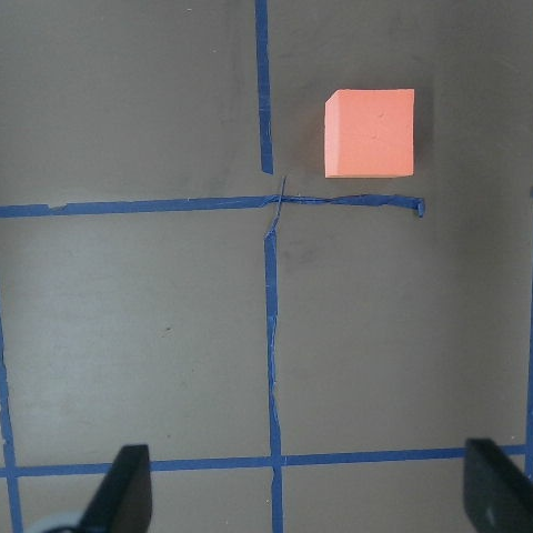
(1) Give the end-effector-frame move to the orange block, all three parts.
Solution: Right by 6.2 cm, up by 14.2 cm, forward by 23.8 cm.
